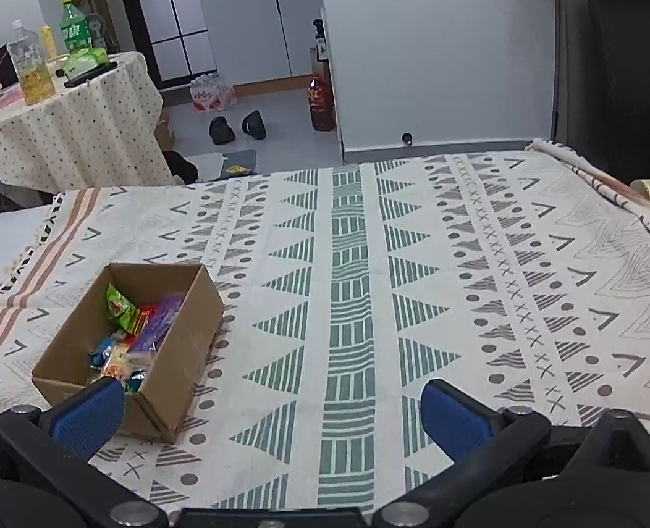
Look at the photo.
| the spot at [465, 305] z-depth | 58.1 centimeters |
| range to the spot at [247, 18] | 265.0 centimeters |
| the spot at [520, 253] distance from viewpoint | 64.3 centimeters |
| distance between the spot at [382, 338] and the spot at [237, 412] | 19.2 centimeters |
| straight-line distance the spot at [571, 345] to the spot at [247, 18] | 284.2 centimeters |
